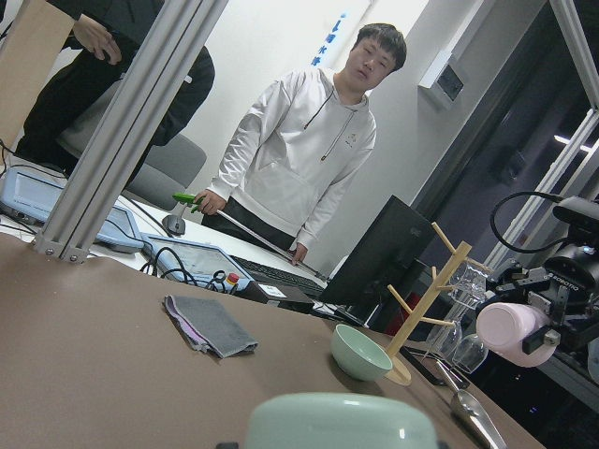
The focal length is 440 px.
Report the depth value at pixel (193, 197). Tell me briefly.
The distance from the camera to pixel (193, 197) is 159.0 cm.
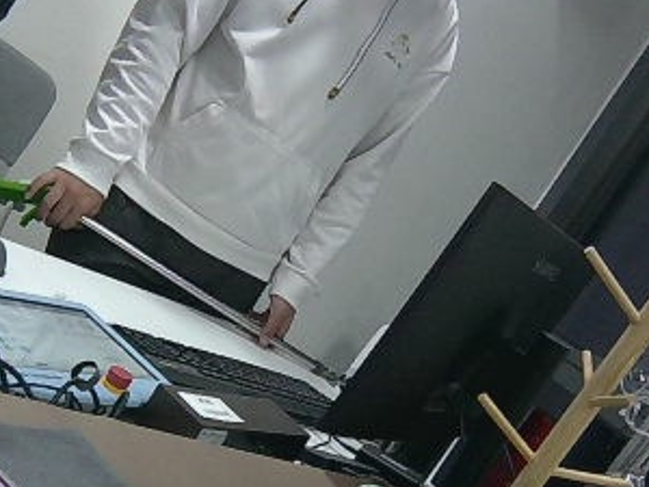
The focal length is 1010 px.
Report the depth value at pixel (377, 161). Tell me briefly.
The distance from the camera to pixel (377, 161) is 185.8 cm.
